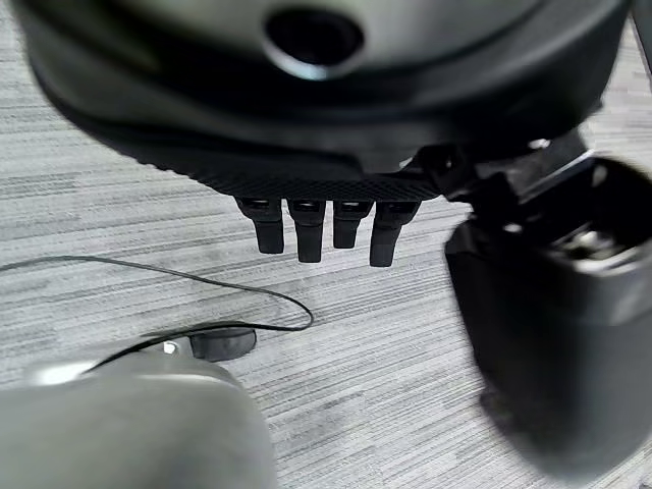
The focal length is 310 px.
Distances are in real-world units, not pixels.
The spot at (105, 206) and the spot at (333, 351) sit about fifty centimetres from each other.
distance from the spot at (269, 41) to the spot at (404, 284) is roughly seventy centimetres
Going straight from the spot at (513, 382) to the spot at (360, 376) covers sixty-two centimetres.
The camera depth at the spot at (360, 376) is sixty-seven centimetres.
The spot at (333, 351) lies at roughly sixty-five centimetres from the camera.
